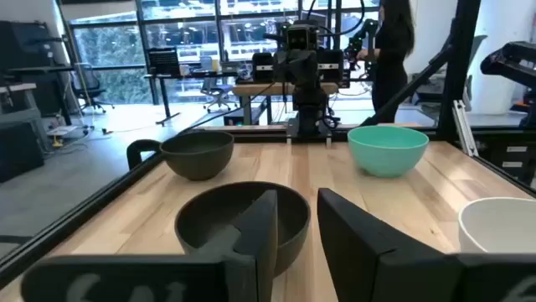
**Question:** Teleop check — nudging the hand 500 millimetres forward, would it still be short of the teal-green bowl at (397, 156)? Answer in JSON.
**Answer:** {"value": false}

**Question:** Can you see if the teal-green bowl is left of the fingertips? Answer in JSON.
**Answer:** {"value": false}

